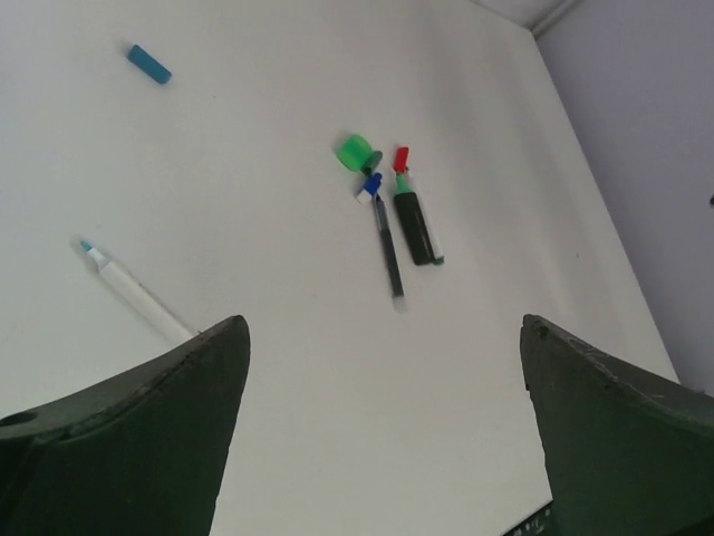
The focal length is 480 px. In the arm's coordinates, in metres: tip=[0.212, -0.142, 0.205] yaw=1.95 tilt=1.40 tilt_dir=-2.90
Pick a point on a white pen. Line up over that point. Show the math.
White pen: pixel (116, 276)
Going straight down, the gripper lands at: (189, 420)
Offset right in the picture ≈ -0.060 m
Offset up in the picture ≈ 0.080 m
Picture right, in the arm's axes = (cos(yaw), sin(yaw)) = (cos(1.95), sin(1.95)) = (-0.370, 0.929)
Picture up, in the arm's axes = (-sin(yaw), cos(yaw)) = (-0.929, -0.370)
Move = offset right × picture right + offset up × picture up = -0.060 × (-0.370, 0.929) + 0.080 × (-0.929, -0.370) = (-0.052, -0.085) m
Goal = tip + move = (0.212, -0.142) + (-0.052, -0.085) = (0.160, -0.227) m
Distance to move = √((-0.052)² + (-0.085)²) = 0.100 m
Lined up before the move (within 0.02 m)? 0.100 ≥ 0.02, so no
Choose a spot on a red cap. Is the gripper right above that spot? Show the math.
Red cap: pixel (402, 150)
Going straight down, the gripper lands at: (189, 420)
Offset right in the picture ≈ 0.163 m
Offset up in the picture ≈ 0.291 m
Picture right, in the arm's axes = (cos(yaw), sin(yaw)) = (cos(1.95), sin(1.95)) = (-0.370, 0.929)
Picture up, in the arm's axes = (-sin(yaw), cos(yaw)) = (-0.929, -0.370)
Move = offset right × picture right + offset up × picture up = 0.163 × (-0.370, 0.929) + 0.291 × (-0.929, -0.370) = (-0.331, 0.044) m
Goal = tip + move = (0.212, -0.142) + (-0.331, 0.044) = (-0.119, -0.098) m
Distance to move = √((-0.331)² + 0.044²) = 0.334 m
Lined up (within 0.02 m)? 0.334 ≥ 0.02, so no
